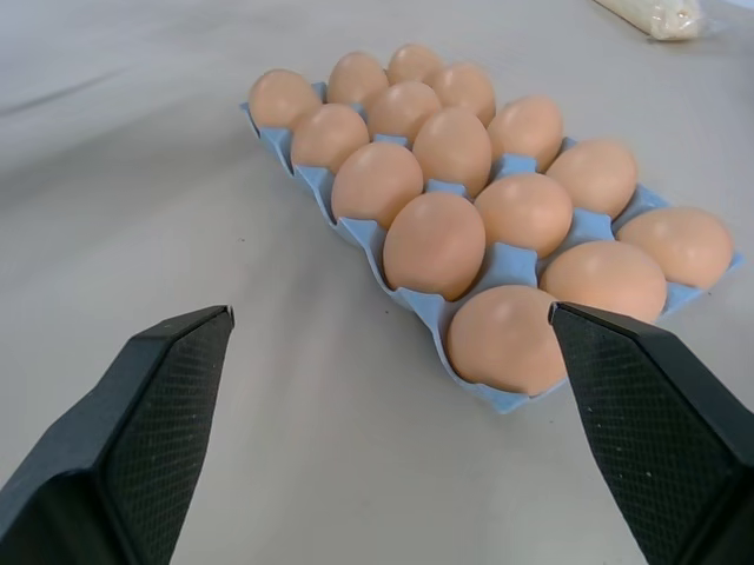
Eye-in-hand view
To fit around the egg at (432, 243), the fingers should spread 39 mm.
